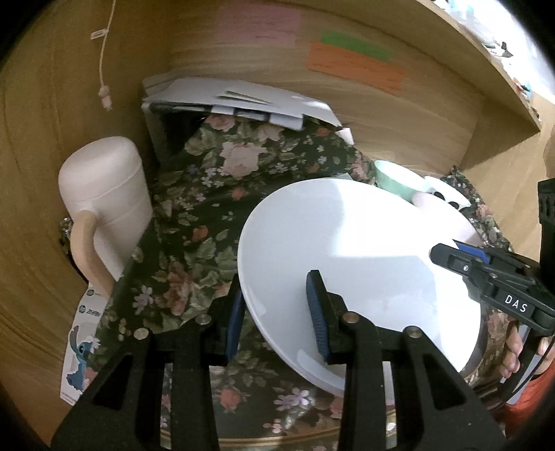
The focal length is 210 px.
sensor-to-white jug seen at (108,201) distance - 118 millimeters.
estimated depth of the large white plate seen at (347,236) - 174 millimeters.
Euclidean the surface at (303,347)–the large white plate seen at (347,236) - 106 millimeters.
